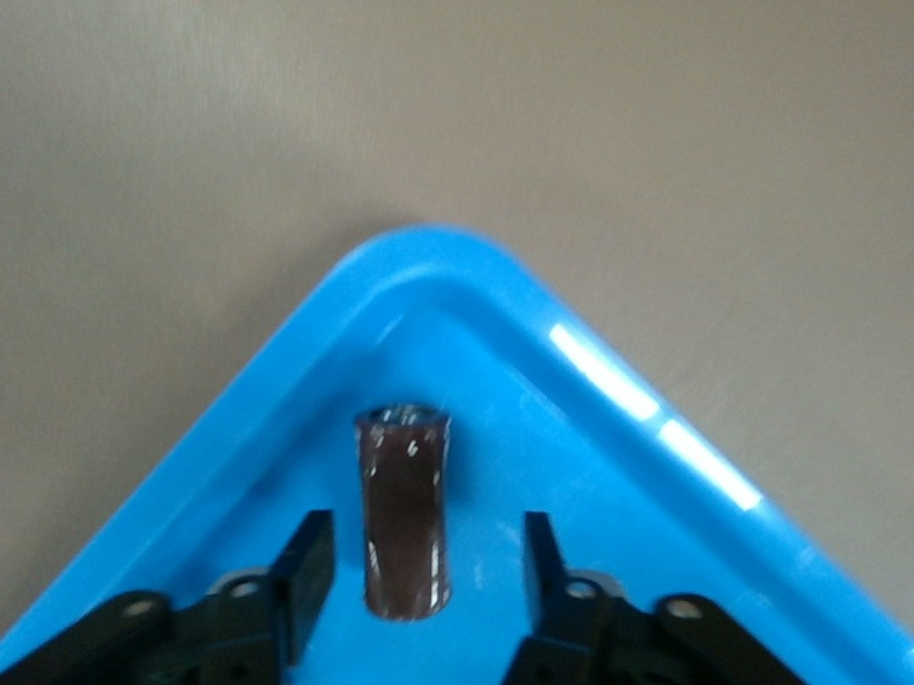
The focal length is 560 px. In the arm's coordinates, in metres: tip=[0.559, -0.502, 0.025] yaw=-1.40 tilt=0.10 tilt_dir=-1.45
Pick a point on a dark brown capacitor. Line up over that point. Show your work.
Dark brown capacitor: pixel (403, 511)
Where the gripper would land: (426, 557)
Offset right in the image ≈ -0.006 m
Offset up in the image ≈ 0.019 m
Image right, in the arm's axes = (cos(yaw), sin(yaw)) = (cos(-1.40), sin(-1.40)) = (0.170, -0.985)
Image up, in the arm's axes = (-sin(yaw), cos(yaw)) = (0.985, 0.170)
Move = offset right × image right + offset up × image up = -0.006 × (0.170, -0.985) + 0.019 × (0.985, 0.170) = (0.018, 0.009) m
New position = tip + move = (0.559, -0.502) + (0.018, 0.009) = (0.577, -0.493) m
Length of the move = √(0.018² + 0.009²) = 0.02012 m
Lined up before the move (within 0.02 m)? 0.02012 ≥ 0.02, so no
